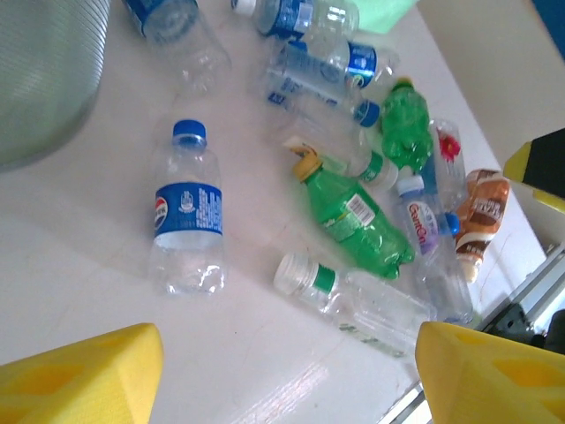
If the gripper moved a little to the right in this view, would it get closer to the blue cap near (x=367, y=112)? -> yes
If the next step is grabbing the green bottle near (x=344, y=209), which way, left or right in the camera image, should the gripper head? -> right
